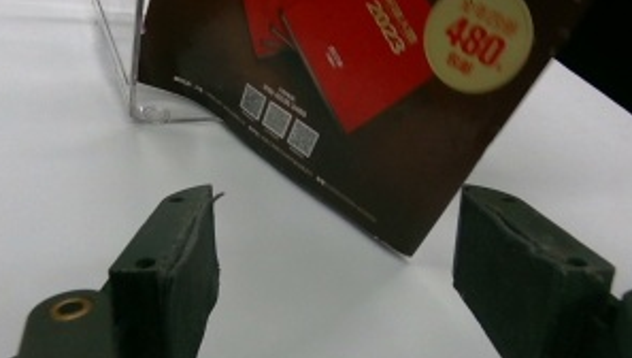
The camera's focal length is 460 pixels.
By my estimate, the spot at pixel 22,177 is 21.0 cm from the camera.
From where the picture was taken, the spot at pixel 290,203 is about 25.6 cm away.
Of the spot at pixel 84,169 and the spot at pixel 145,261, the one sitting further away is the spot at pixel 84,169.
The z-distance from the camera to the spot at pixel 162,167 is 24.6 cm.
The depth of the spot at pixel 52,212 is 20.1 cm.
The estimated distance from the spot at pixel 567,82 to the spot at pixel 145,261 is 63.1 cm.
Seen from the camera, the spot at pixel 567,82 lies at a depth of 58.6 cm.
